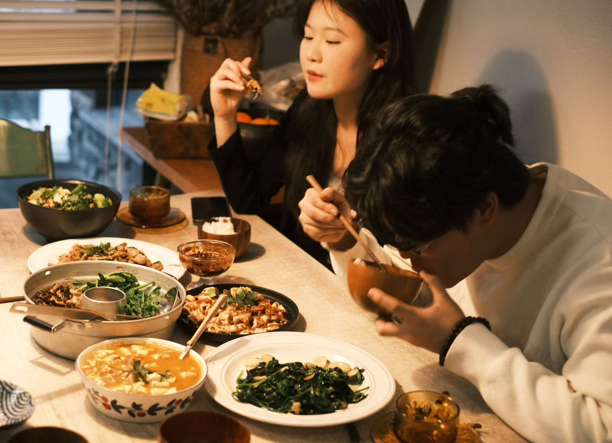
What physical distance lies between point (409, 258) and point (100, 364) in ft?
2.14

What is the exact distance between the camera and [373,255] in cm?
142

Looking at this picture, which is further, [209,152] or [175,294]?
[209,152]

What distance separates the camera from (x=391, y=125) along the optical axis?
48.3 inches

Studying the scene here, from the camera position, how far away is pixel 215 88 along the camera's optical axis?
2.27 metres

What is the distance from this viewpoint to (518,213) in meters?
1.37

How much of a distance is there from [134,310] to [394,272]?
0.57 meters

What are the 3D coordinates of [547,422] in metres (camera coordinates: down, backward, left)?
(0.37, -1.17, -0.44)

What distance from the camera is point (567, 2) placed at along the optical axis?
2117 mm

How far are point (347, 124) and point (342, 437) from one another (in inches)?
55.6

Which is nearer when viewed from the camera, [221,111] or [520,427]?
[520,427]

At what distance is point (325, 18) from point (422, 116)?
3.44 ft

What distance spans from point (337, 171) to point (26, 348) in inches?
52.2

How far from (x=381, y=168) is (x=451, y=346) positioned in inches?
14.8

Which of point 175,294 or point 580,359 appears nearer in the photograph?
point 580,359

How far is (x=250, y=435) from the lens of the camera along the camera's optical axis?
1095 millimetres

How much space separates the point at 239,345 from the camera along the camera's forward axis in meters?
1.38

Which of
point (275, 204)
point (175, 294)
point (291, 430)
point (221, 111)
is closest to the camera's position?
point (291, 430)

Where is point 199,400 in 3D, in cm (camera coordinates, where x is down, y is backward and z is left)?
(34, -124, 20)

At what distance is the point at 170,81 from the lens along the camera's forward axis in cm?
404

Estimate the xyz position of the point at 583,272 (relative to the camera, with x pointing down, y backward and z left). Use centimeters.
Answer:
(10, -127, -55)

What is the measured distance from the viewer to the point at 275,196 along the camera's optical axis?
299 cm

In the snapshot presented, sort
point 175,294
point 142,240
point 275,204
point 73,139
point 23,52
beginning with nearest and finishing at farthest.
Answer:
point 175,294 → point 142,240 → point 275,204 → point 23,52 → point 73,139
